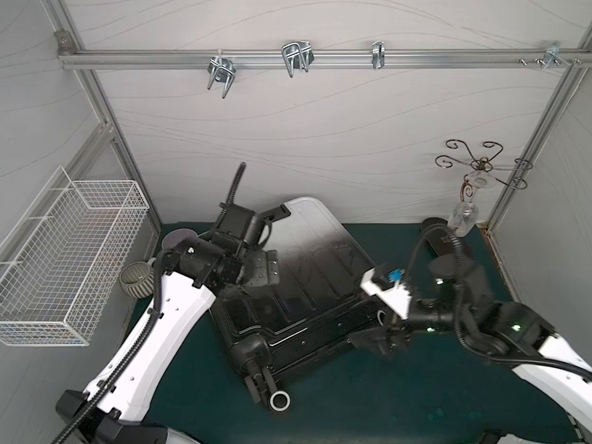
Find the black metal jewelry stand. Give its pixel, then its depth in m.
(439, 236), 1.185 m
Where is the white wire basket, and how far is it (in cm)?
(67, 259), 73.2 cm
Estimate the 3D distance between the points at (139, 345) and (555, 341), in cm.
52.8
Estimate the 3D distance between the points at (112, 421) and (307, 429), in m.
0.528
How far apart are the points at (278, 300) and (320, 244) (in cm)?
19.5
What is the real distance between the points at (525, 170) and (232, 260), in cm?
100.2
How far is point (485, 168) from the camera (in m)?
0.947
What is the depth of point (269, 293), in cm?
78.2
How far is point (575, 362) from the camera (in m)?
0.442
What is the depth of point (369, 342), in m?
0.568
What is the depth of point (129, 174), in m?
1.053
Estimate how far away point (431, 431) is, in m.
0.823
